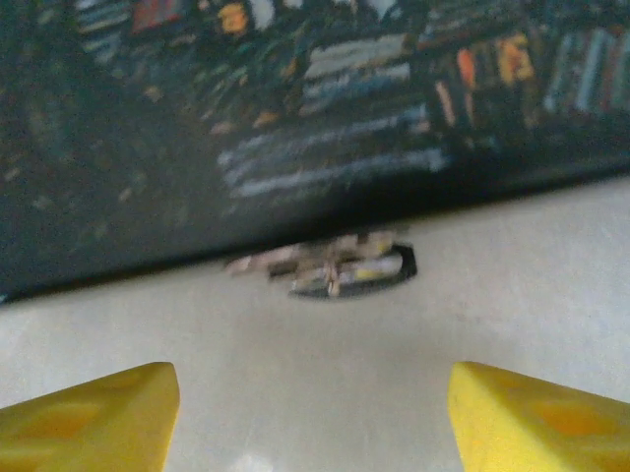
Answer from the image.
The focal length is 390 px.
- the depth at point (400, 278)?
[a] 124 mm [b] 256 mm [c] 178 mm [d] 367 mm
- [a] 124 mm
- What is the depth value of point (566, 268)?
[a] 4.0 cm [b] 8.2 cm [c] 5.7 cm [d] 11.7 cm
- [d] 11.7 cm
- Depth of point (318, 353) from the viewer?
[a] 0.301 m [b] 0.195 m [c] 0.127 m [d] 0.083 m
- [c] 0.127 m
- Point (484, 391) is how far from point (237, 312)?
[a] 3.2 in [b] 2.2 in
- [a] 3.2 in
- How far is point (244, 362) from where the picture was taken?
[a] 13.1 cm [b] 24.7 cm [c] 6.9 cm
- [a] 13.1 cm
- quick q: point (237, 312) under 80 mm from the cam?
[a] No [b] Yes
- [a] No
